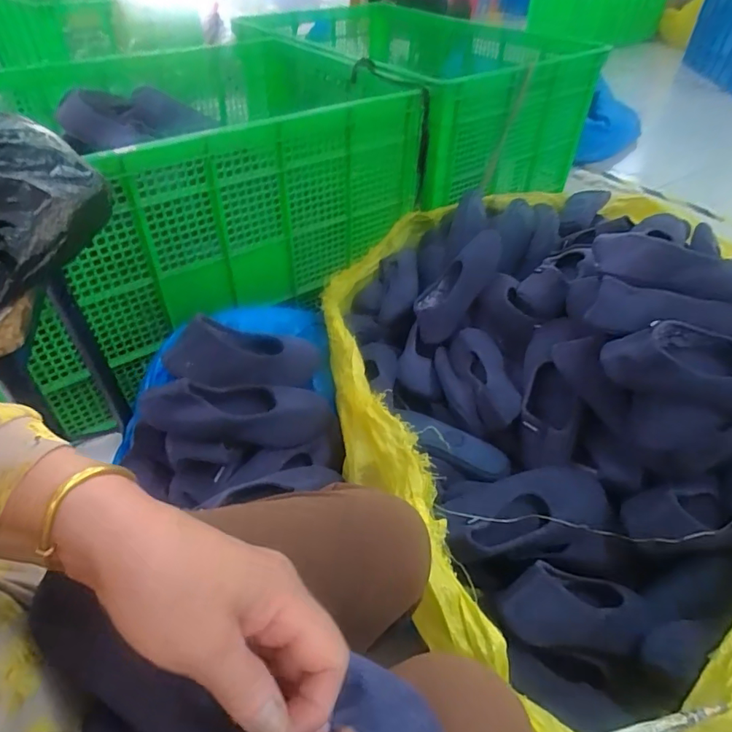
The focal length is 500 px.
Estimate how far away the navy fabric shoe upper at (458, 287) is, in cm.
99.5
